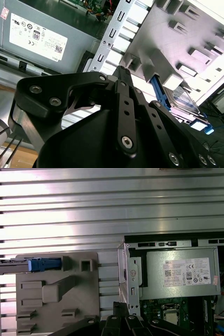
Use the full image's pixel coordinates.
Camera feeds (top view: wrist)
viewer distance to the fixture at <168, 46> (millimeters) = 347
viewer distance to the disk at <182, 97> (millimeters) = 311
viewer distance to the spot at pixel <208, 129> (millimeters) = 280
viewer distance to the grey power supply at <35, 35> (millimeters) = 194
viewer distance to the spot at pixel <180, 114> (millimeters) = 268
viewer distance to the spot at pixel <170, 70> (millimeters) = 247
